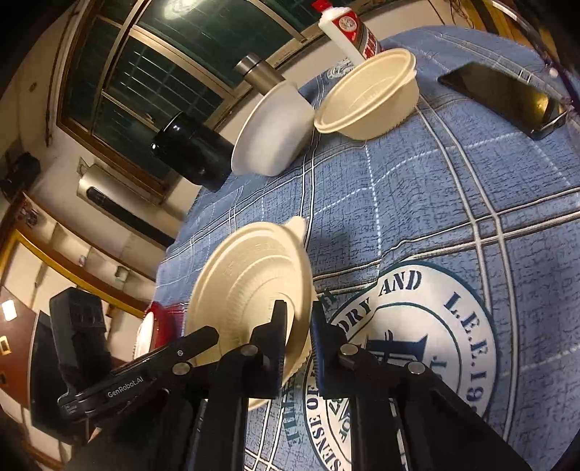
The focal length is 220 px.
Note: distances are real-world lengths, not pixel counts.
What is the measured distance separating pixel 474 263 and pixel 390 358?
0.220 ft

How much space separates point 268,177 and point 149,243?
2.248 meters

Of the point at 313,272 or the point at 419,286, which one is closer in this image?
the point at 419,286

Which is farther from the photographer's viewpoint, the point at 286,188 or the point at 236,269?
the point at 286,188

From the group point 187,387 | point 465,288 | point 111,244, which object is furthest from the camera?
point 111,244

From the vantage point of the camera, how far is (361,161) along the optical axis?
203 mm

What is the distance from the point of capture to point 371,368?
69 mm

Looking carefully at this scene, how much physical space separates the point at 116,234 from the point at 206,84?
1.661 meters

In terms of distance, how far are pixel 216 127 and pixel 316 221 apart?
5.010ft

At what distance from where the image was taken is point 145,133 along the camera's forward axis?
1465 millimetres

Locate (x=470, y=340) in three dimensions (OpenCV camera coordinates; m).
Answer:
(0.084, 0.044, 0.075)

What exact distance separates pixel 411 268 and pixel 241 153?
0.211 meters

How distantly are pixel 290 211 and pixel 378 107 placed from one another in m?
0.147

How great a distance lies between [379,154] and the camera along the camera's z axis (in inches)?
7.30

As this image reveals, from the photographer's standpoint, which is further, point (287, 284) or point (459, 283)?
point (287, 284)

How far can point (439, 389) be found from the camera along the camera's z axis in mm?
53

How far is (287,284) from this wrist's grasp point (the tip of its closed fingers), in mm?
45

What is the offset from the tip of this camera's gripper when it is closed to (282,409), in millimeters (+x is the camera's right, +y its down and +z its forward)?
(-11, 82, 3)

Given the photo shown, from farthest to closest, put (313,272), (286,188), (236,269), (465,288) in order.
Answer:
(286,188) → (236,269) → (313,272) → (465,288)

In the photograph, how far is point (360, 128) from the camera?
18.9cm

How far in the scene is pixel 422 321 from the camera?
0.093 m

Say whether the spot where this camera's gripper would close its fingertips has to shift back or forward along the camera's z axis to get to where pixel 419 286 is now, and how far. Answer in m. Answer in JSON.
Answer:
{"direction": "back", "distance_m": 0.026}

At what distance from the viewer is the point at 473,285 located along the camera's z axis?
0.087 meters

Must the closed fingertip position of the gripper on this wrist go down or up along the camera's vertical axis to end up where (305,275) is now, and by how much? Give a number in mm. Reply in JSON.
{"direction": "up", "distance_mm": 22}

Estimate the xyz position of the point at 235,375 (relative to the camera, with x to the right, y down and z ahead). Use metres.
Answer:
(-0.021, 0.044, 0.066)

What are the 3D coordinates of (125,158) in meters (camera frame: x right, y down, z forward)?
(-1.746, -0.933, 1.650)

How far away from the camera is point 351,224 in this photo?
0.176 m
